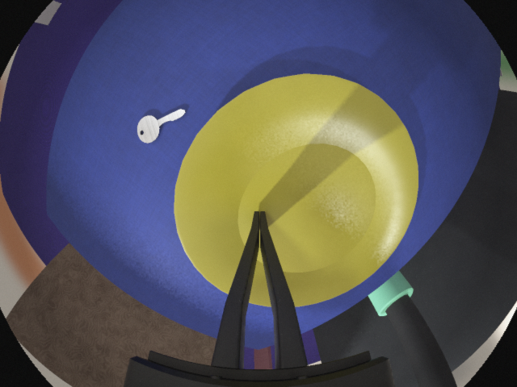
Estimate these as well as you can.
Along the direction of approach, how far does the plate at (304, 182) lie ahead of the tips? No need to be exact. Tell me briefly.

Around 1 centimetre forward.

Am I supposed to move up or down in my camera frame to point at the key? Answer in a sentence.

The gripper should go up.

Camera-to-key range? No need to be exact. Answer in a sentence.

The key sits about 12 centimetres away.

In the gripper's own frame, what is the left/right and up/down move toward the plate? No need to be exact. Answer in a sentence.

You'd go 4 centimetres right and 3 centimetres up.

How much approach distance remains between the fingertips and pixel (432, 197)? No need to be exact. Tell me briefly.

2 centimetres more.

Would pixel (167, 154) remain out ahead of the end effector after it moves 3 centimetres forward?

no

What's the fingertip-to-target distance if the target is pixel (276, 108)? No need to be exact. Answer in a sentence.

Pixel (276, 108) is 9 centimetres away.

